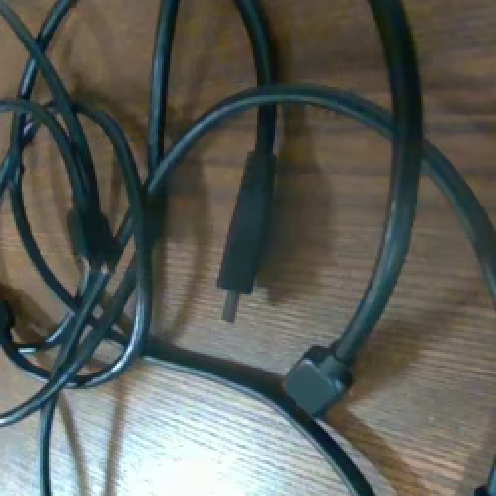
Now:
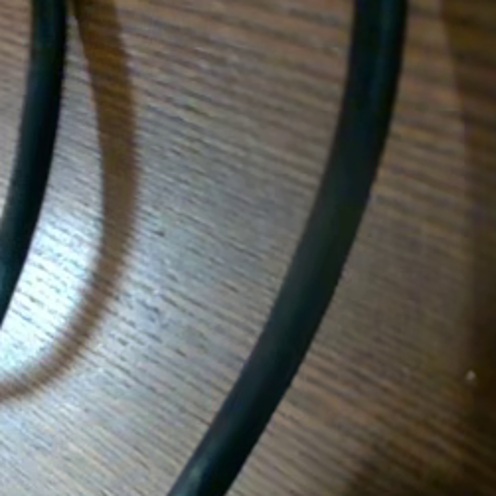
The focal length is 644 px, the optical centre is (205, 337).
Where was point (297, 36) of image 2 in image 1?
[325, 282]
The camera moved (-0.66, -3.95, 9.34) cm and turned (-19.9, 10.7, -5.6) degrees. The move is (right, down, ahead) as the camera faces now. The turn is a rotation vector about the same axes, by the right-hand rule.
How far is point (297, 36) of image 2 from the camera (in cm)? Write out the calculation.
Same point in image 1: (325, 282)
Lens distortion: small
With the camera's turn undone = (325, 282) rotated by (19.9, -10.7, 5.6) degrees = (224, 50)
Disparity in x = 224 - 297 = -73 px
Pixels from centre = 224 - 205 = 19 px
Depth = (focal length * move right - pixels from centre * move ahead) / disparity = (644 * (-0.66) - 19 * 9.34) / (-73) = (-425.04 - 177.46) / (-73) = -602.5 / (-73) = 8.3 cm
